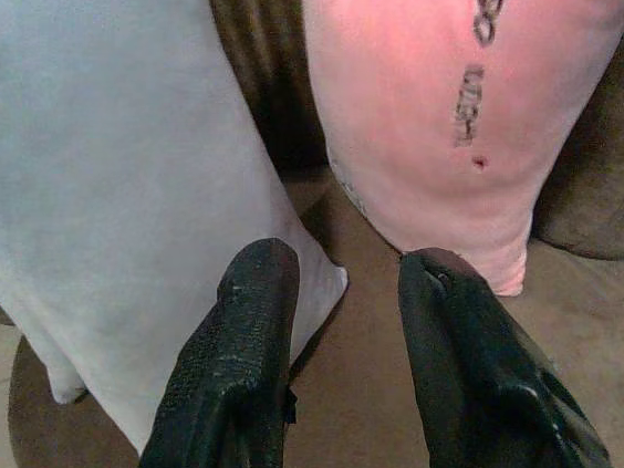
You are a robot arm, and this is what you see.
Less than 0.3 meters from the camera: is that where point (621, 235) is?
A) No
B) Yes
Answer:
A) No
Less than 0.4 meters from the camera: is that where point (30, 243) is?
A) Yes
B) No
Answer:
A) Yes
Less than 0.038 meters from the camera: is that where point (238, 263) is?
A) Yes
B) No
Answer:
B) No
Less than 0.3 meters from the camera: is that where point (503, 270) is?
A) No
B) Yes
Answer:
A) No
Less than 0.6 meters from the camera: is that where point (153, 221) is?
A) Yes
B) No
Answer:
A) Yes
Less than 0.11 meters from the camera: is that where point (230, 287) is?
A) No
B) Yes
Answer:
B) Yes
